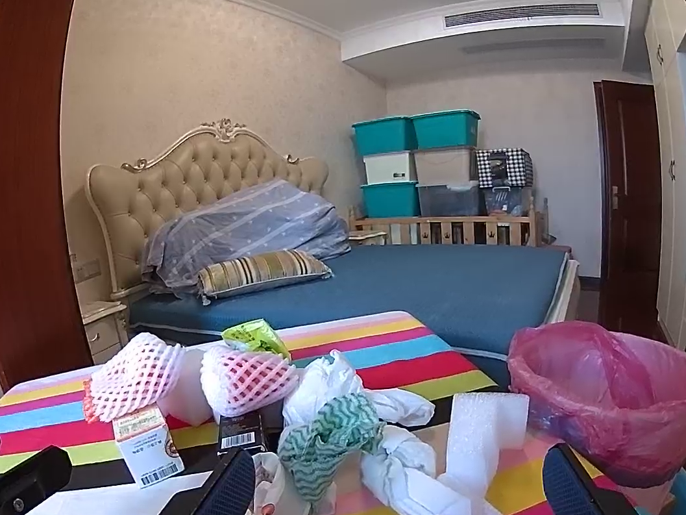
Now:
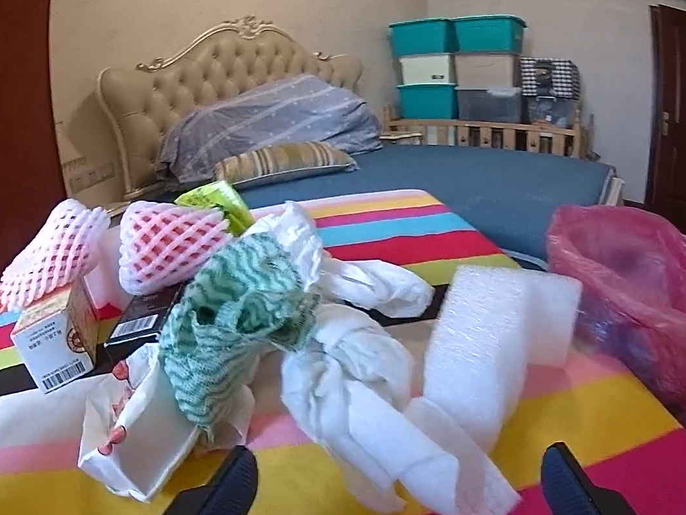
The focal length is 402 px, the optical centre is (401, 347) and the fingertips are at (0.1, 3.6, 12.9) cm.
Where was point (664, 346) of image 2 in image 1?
[590, 426]
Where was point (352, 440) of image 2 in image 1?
[411, 499]
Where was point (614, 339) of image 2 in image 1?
[556, 426]
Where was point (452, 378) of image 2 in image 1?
[460, 462]
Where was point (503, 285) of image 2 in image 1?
[482, 406]
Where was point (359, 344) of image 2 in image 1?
[408, 448]
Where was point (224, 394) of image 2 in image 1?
[330, 482]
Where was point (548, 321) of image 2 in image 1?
[510, 424]
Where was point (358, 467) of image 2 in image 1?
[416, 513]
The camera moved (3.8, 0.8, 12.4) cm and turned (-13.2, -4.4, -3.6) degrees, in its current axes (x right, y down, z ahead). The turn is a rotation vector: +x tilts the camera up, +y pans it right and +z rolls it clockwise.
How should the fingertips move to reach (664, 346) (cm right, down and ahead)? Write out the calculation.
In image 1: (590, 426)
Lens distortion: too large to triangulate
Estimated depth ≈ 18.2 cm
Right of the camera ≈ 14.1 cm
Down from the camera ≈ 0.0 cm
Offset = (right, down, depth) - fingertips = (14.1, 0.0, 18.2) - (0.1, 3.6, 12.9) = (14.0, -3.6, 5.3) cm
Between the fingers? no
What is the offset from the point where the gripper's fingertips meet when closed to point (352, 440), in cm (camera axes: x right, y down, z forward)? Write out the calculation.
In image 1: (411, 499)
Lens distortion: small
With the camera's turn undone = (411, 499) rotated by (13.2, 4.4, 3.6) degrees = (434, 402)
Shift in x = 434 - 352 = 82 px
Pixels from centre = 434 - 401 = 33 px
Depth = (focal length × move right - pixels from centre × move ahead) / shift = (402 × 3.8 - 33 × 12.4) / 82 = (1527.6 - 409.2) / 82 = 1118.4 / 82 = 13.6 cm
Right of the camera = (x - centre x) × depth / focal length = (352 - 401) × 13.6 / 402 = -1.7 cm
Down from the camera = (y - centre y) × depth / focal length = (440 - 347) × 13.6 / 402 = 3.1 cm
Offset = (right, down, depth) - fingertips = (-1.7, 3.1, 13.6) - (0.1, 3.6, 12.9) = (-1.8, -0.5, 0.7) cm
Between the fingers? maybe
